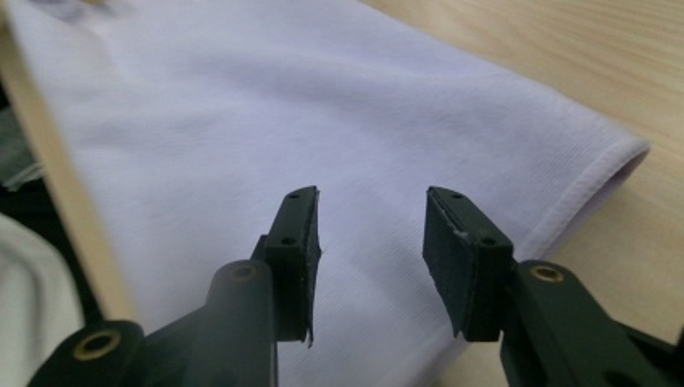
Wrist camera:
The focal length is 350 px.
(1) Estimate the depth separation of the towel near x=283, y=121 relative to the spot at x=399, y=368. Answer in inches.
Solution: 3.5 in
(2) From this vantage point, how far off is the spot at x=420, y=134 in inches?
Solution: 6.3 in
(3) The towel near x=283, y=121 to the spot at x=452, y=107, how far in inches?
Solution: 3.3 in
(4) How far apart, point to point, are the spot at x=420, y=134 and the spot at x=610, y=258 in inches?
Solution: 3.5 in
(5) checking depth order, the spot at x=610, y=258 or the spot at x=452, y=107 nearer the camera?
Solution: the spot at x=610, y=258
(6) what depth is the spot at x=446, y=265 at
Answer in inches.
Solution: 3.2 in
